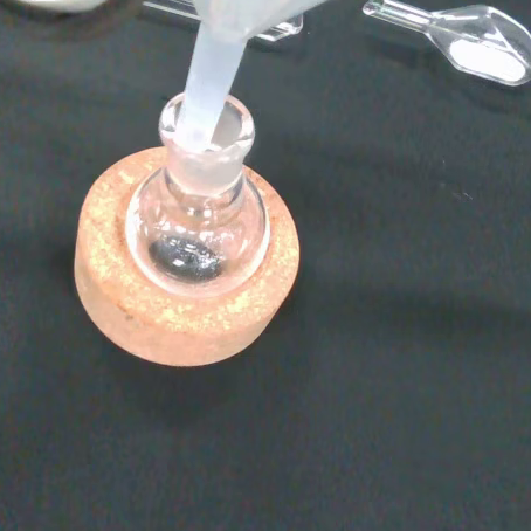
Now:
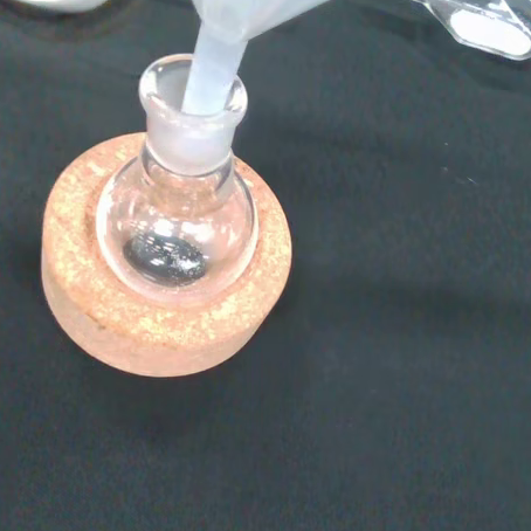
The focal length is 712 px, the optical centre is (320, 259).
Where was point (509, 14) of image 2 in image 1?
[504, 43]
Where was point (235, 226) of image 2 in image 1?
[248, 231]
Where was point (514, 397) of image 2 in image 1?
[504, 394]
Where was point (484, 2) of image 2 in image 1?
[481, 33]
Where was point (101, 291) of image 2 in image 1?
[129, 285]
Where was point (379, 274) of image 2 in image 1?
[380, 279]
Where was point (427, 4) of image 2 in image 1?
[428, 33]
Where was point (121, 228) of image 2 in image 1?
[147, 231]
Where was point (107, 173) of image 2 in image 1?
[135, 181]
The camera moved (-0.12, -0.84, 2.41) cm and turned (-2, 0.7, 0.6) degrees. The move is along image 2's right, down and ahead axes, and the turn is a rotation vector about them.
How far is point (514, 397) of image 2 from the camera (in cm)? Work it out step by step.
Match in image 1: (504, 394)
Lens distortion: small
Corrected for the turn = (504, 394) rotated by (2, -0.7, -0.6) degrees = (495, 366)
Disparity in y = 366 − 397 = -31 px
Pixels from centre = 366 − 259 = 107 px
Depth = (focal length × move down − pixels from centre × move ahead) / disparity = (712 × (-0.84) − 107 × 2.41) / (-31) = (-598.08 − 257.87) / (-31) = -855.95 / (-31) = 27.6 cm
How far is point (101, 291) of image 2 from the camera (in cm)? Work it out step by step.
Match in image 1: (129, 285)
Lens distortion: small
Corrected for the turn = (129, 285) rotated by (2, -0.7, -0.6) degrees = (120, 262)
Disparity in y = 262 − 291 = -29 px
Pixels from centre = 262 − 259 = 3 px
Depth = (focal length × move down − pixels from centre × move ahead) / disparity = (712 × (-0.84) − 3 × 2.41) / (-29) = (-598.08 − 7.23) / (-29) = -605.31 / (-29) = 20.9 cm
